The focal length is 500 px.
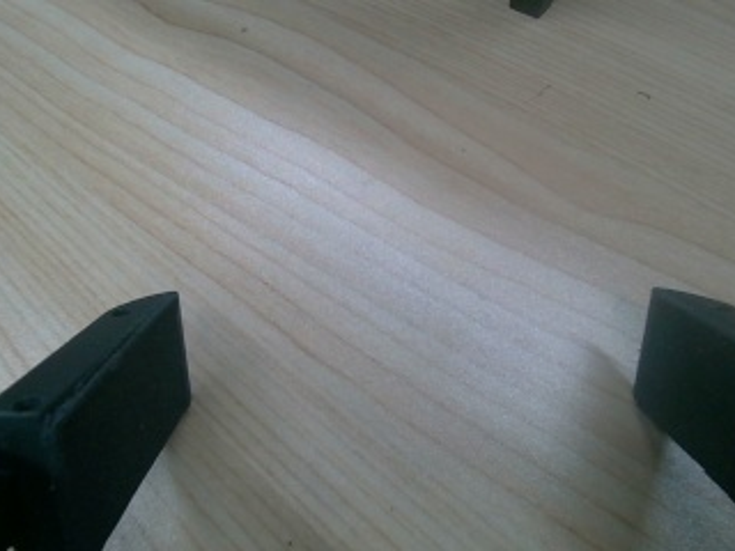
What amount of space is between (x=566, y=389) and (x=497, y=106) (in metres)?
0.084

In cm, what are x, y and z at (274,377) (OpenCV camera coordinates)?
(-2.0, 2.2, 10.7)

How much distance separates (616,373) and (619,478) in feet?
0.072

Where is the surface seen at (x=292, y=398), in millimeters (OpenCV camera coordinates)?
(-16, 26, 105)

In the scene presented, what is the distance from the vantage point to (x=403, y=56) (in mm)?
156

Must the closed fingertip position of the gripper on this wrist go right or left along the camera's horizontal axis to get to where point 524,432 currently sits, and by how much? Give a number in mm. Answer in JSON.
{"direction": "right", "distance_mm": 24}

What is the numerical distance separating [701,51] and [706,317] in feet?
0.419

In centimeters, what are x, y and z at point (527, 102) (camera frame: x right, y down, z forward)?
(4.7, -5.1, 14.7)

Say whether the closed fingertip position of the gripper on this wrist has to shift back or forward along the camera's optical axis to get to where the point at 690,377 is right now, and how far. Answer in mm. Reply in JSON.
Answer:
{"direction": "back", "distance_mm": 35}

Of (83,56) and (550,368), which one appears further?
(83,56)

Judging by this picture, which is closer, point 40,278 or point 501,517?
point 501,517

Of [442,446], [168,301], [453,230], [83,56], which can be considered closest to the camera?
[168,301]

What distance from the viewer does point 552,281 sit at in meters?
0.119

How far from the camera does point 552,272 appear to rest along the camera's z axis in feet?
0.396

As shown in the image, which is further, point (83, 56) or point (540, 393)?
point (83, 56)

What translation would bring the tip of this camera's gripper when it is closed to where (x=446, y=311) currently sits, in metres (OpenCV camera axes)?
(0.010, 0.002, 0.003)

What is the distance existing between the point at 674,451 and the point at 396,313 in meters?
0.064

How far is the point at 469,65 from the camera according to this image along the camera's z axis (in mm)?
154

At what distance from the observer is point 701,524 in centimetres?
9.5

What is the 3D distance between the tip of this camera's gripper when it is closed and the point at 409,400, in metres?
0.021

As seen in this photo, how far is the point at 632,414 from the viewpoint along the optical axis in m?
0.105

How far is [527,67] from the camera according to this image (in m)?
0.154

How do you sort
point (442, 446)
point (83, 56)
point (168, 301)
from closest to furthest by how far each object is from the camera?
1. point (168, 301)
2. point (442, 446)
3. point (83, 56)

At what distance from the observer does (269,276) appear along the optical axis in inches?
4.67

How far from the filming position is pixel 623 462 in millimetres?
100

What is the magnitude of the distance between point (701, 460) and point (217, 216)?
0.364ft
